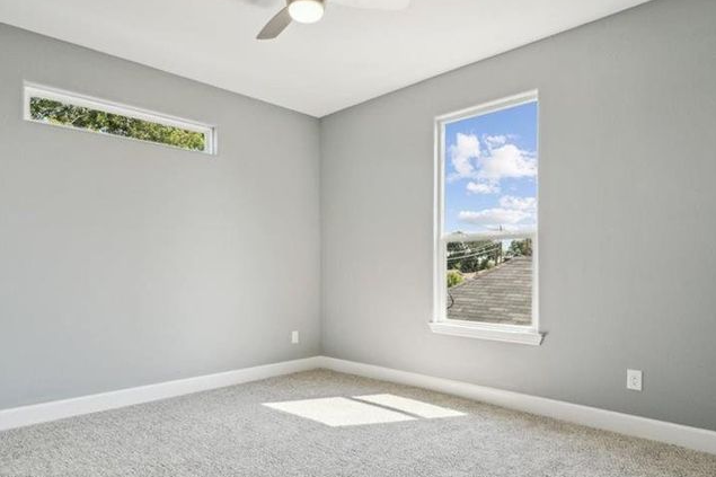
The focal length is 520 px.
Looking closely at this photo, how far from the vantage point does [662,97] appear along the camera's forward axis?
10.1ft

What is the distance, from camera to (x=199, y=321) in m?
4.06

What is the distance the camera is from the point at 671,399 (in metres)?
2.96

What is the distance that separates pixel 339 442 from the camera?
9.53 feet

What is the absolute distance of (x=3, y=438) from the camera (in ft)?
9.26

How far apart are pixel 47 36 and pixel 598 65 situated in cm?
353

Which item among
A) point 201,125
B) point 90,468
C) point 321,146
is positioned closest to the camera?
point 90,468

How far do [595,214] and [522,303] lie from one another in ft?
2.58

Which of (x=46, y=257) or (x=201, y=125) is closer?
(x=46, y=257)

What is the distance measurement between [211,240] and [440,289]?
1.91 metres

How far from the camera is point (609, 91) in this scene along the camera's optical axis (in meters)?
3.28

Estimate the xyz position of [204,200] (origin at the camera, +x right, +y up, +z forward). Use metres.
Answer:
(-1.26, 0.31, 4.16)

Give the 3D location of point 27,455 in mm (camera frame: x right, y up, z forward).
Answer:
(-1747, -1145, 2585)

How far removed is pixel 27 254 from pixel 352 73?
8.67 ft

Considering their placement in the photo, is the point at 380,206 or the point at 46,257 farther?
the point at 380,206

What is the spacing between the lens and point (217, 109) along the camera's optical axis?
430 centimetres

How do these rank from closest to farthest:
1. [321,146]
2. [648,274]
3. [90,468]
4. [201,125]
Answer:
[90,468] < [648,274] < [201,125] < [321,146]

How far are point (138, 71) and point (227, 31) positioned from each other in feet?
3.00

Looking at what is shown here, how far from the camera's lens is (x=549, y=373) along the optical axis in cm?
346

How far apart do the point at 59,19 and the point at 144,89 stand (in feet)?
2.56

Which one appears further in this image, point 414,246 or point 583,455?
point 414,246

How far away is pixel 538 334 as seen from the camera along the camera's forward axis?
3.51m

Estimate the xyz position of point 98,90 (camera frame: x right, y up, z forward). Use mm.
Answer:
(-1826, 1035, 3548)
